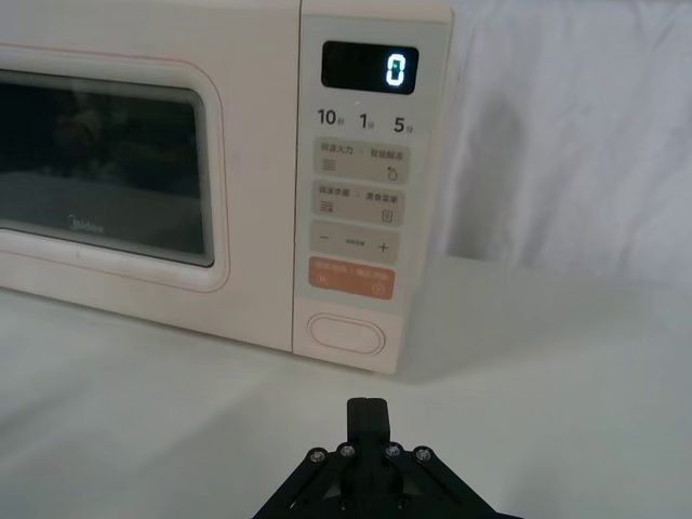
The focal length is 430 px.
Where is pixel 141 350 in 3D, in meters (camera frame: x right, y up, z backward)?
(-0.163, -0.071, -0.339)

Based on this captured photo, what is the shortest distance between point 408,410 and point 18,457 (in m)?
0.245

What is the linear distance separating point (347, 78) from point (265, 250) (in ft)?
0.411

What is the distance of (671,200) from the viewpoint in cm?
53.5

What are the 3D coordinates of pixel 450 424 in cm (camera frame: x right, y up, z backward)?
(7.4, -11.4, -29.7)

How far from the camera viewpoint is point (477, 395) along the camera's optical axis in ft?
1.069

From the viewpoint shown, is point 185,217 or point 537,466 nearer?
point 537,466

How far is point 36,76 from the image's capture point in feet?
0.913

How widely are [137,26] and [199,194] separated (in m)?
0.105

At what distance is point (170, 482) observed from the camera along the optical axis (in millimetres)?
242

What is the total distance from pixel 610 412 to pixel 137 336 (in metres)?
0.380

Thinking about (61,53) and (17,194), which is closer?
(61,53)

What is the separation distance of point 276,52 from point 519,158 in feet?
1.369

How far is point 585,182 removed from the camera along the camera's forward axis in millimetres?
550

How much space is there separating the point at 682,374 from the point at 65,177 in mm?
530

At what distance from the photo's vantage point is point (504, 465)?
0.270m

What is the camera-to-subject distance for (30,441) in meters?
0.258

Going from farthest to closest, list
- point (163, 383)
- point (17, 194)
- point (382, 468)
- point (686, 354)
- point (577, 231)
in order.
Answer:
point (577, 231), point (686, 354), point (17, 194), point (163, 383), point (382, 468)

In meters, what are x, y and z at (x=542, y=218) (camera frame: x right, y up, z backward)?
(0.271, 0.060, -0.583)

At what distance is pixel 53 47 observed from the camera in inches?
10.36

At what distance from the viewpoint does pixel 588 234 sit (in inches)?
22.68

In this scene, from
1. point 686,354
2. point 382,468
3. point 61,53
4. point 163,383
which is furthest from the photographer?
point 686,354
